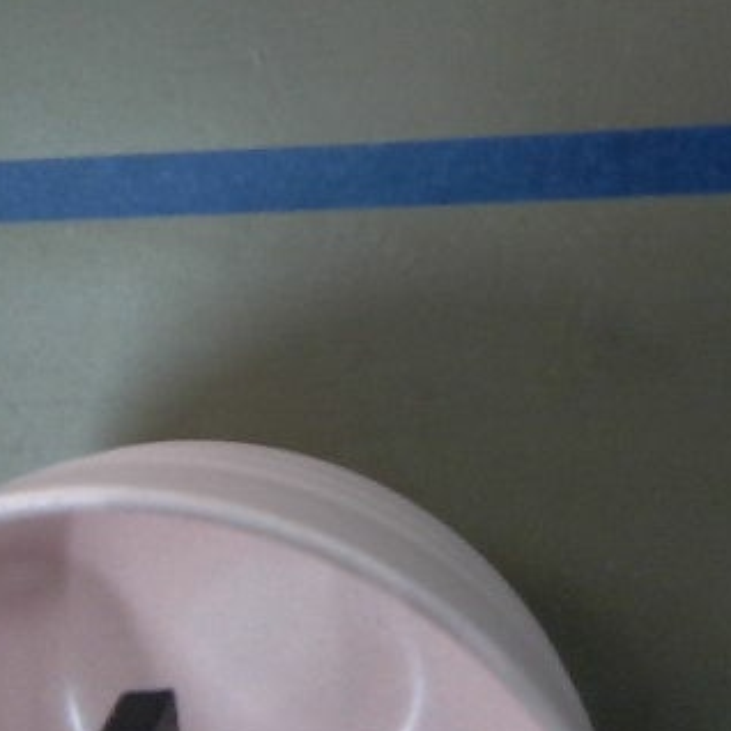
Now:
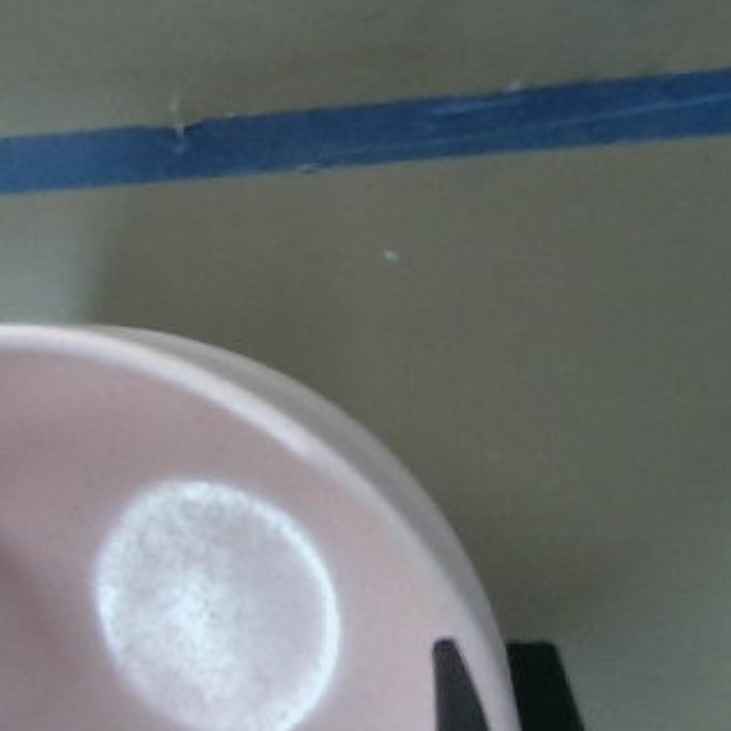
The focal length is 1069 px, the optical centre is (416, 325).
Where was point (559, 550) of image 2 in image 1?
out of view
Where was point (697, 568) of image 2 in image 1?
out of view
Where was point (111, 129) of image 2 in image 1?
out of view
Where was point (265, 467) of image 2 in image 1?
out of view
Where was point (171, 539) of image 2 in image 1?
out of view
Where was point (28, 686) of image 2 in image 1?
out of view
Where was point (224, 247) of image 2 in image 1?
out of view
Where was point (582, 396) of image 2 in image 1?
out of view
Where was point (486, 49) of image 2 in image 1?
out of view
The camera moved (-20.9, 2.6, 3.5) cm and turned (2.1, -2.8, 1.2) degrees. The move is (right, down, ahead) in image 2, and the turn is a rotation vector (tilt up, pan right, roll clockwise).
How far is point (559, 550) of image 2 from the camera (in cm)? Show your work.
Match in image 1: out of view, so can't triangulate
Depth by eye ~ 18.7 cm
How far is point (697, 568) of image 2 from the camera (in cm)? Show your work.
Match in image 1: out of view, so can't triangulate
Depth by eye ~ 18.3 cm
